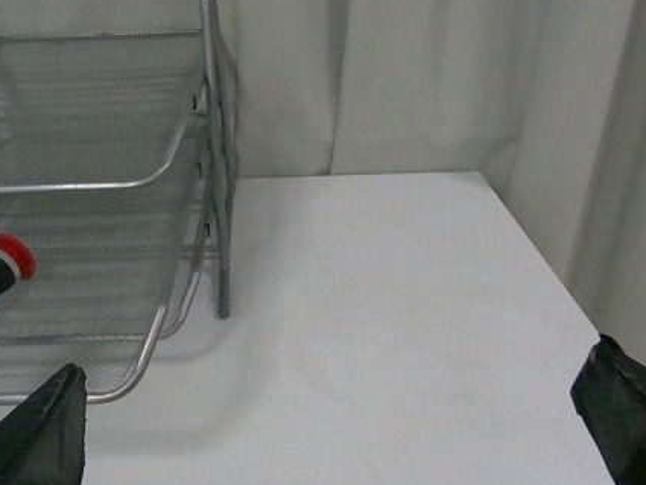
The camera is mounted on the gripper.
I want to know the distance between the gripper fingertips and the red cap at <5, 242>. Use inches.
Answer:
About 13.9 in straight-line.
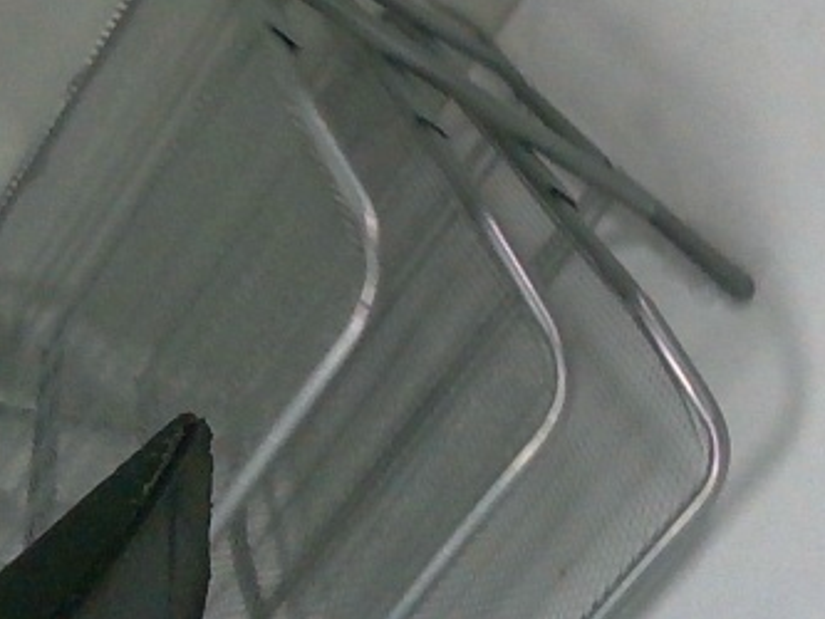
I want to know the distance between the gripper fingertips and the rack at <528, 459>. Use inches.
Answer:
About 7.1 in straight-line.
